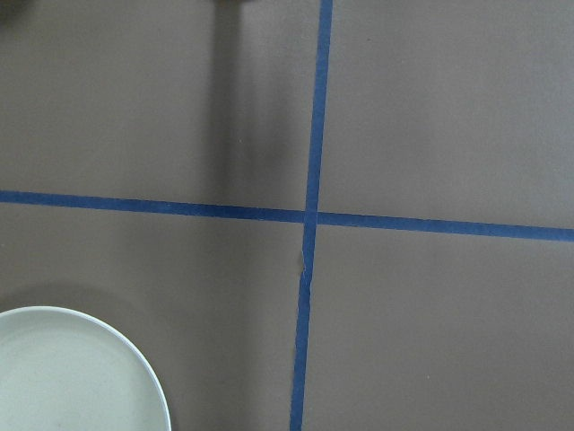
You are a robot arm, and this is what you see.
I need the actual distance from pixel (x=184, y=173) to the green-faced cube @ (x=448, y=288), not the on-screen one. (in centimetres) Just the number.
Not visible
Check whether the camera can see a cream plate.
Yes
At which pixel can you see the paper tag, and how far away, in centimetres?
Not in view
